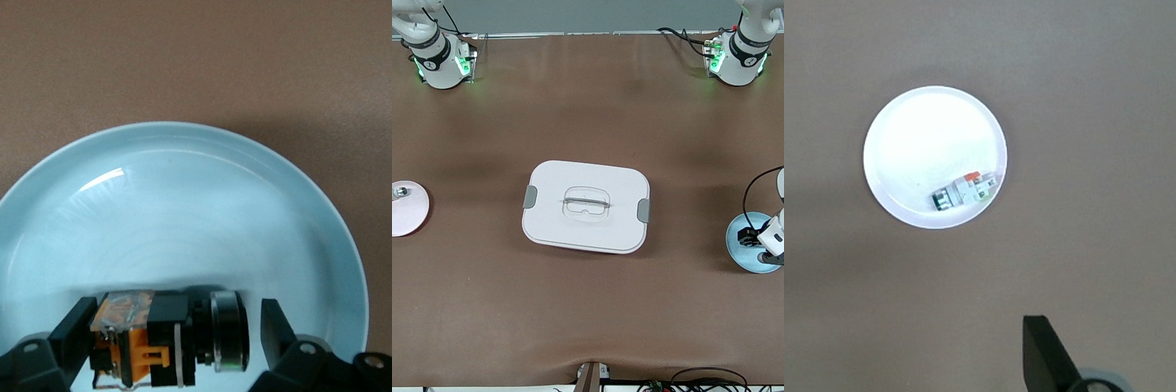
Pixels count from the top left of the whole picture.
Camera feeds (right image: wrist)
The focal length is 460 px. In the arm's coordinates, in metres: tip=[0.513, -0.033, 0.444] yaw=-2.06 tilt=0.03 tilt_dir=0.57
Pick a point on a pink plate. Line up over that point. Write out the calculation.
Pink plate: pixel (928, 144)
Spot straight below the gripper: (915, 169)
Gap right in the image: about 0.018 m
Gap up in the image: about 0.032 m
Image right, in the arm's axes = (cos(yaw), sin(yaw)) = (cos(-2.06), sin(-2.06)) = (-0.470, -0.883)
Image up, in the arm's axes = (-sin(yaw), cos(yaw)) = (0.883, -0.470)
Move = gap right * image right + gap up * image up = 0.018 * (-0.470, -0.883) + 0.032 * (0.883, -0.470) = (0.020, -0.031) m
New position = tip + move = (0.513, -0.033) + (0.020, -0.031) = (0.533, -0.064) m
Length of the move = sqrt(0.020^2 + (-0.031)^2) = 0.037 m
Already lined up (within 0.02 m)? 0.037 >= 0.02, so no
